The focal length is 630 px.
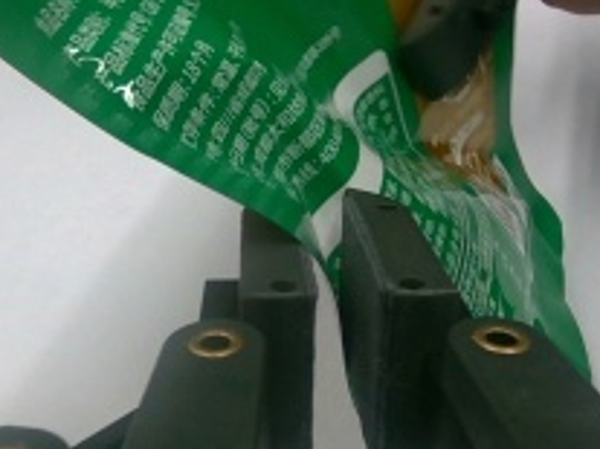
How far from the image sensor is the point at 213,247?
27.2 centimetres

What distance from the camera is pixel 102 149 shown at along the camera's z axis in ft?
1.13

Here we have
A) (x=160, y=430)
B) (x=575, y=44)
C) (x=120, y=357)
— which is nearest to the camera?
(x=160, y=430)

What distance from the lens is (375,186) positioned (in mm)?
129

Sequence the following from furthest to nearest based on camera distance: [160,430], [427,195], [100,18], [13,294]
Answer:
[13,294] → [427,195] → [100,18] → [160,430]

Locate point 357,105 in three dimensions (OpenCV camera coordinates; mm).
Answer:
(13, -26, 144)

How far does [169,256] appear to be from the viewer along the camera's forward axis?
0.887 feet

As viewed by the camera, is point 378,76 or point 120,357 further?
point 120,357

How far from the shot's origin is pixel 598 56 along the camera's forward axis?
1.180 ft

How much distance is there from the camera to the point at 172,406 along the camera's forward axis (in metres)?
0.06

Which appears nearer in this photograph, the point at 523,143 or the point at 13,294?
the point at 13,294

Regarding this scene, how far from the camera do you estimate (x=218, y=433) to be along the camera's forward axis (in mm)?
61

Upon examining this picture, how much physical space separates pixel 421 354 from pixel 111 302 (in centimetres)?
19.3

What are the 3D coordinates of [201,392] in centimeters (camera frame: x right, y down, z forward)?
(-1.1, 1.8, 6.6)

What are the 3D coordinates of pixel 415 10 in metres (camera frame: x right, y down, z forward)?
(0.028, -0.052, 0.158)

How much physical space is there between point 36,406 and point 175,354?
6.75 inches

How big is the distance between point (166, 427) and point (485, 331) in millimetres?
40

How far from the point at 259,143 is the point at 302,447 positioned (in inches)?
1.89

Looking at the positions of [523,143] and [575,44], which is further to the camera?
[575,44]

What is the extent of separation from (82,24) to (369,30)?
0.258ft

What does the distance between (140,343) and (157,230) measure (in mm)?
66

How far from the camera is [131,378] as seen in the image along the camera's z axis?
0.729 feet

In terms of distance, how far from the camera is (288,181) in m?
0.11
